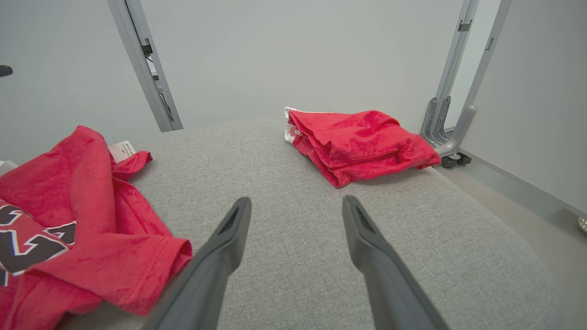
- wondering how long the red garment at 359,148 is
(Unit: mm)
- about 186 millimetres
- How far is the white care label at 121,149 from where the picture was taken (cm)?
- about 31.4 centimetres
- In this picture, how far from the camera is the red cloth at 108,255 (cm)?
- about 15.8 centimetres
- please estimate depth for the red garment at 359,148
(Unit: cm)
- about 27.3 centimetres
